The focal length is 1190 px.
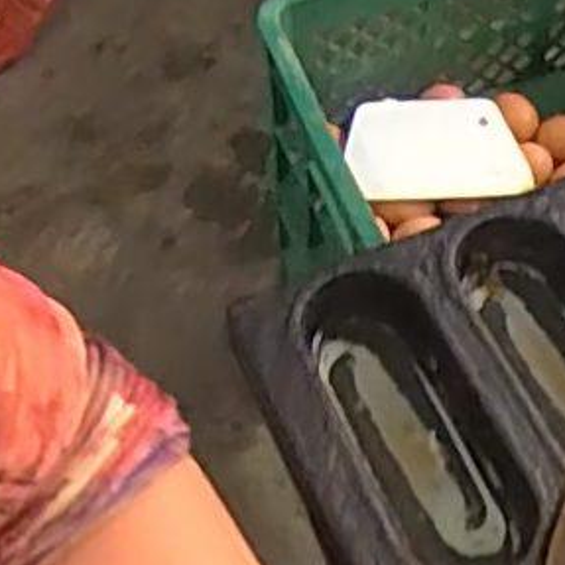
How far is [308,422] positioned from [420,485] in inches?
3.00

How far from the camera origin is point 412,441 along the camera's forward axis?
2.139 ft

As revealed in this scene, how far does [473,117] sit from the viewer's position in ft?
3.10

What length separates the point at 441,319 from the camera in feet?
2.14

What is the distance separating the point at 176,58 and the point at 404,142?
106.4cm

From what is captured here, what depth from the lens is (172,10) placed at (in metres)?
1.91

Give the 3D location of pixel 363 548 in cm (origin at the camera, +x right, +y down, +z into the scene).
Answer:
(3.9, 12.5, 57.5)

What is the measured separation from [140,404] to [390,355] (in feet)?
0.96

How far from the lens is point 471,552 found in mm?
616

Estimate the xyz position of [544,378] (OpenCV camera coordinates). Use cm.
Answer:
(14.8, 5.4, 67.0)

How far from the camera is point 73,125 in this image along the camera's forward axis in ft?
5.85

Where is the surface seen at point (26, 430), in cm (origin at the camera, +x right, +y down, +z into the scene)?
(-7.6, 4.4, 36.6)

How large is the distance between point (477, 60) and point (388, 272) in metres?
0.38

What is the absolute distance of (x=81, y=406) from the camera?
1.265 feet

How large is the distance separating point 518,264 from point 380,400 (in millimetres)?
121

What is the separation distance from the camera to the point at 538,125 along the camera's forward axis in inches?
38.14

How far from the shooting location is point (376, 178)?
92.5 centimetres
